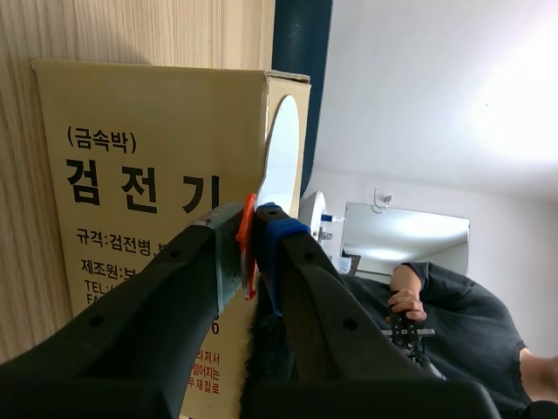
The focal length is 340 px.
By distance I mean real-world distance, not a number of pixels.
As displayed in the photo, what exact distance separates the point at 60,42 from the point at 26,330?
0.136 m

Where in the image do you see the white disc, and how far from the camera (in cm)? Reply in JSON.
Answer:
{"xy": [281, 161], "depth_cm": 15.0}

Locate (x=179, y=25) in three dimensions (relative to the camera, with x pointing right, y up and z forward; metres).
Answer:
(-0.077, 0.134, 0.250)

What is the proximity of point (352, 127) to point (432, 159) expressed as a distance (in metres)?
0.620

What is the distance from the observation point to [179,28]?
0.250 metres

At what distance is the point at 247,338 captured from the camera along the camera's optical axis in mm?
155

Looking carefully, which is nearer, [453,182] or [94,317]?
[94,317]

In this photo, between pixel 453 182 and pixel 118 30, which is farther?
pixel 453 182

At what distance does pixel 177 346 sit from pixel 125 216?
0.301ft

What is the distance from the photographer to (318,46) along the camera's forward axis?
1.879ft

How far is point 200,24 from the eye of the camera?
0.280 metres

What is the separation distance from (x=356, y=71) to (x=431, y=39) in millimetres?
365

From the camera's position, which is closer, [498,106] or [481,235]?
[498,106]

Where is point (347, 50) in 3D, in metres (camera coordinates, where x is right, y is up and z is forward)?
(0.281, 0.698, 1.506)

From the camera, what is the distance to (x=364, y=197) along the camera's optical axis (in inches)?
108.01

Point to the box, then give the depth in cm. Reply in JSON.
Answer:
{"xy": [132, 175], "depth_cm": 14.6}

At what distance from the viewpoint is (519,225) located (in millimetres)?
2500

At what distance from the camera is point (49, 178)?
6.26 inches

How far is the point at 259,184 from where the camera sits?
13.3 cm
